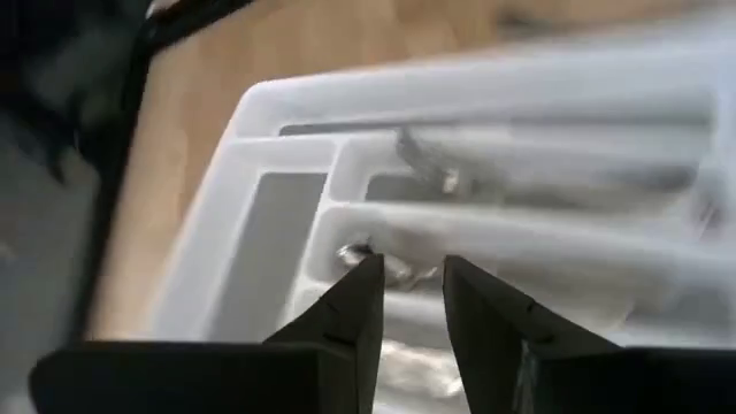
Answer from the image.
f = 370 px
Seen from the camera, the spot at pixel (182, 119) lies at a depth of 18.8in.
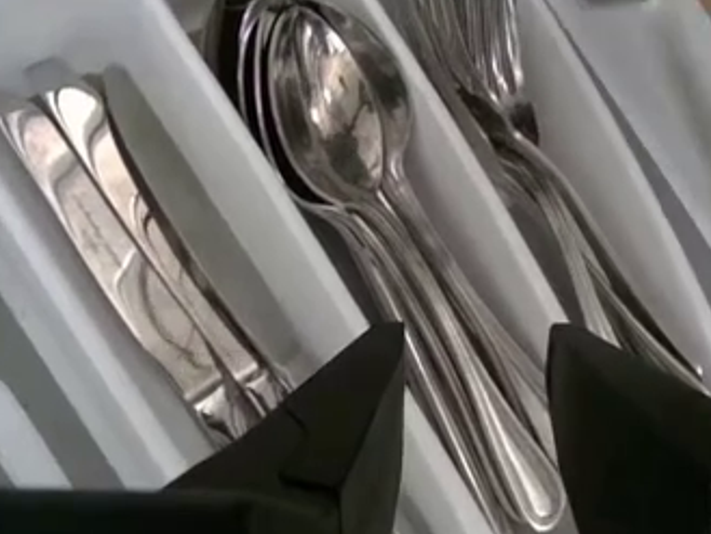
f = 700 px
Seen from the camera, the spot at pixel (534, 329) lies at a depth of 9.2in.
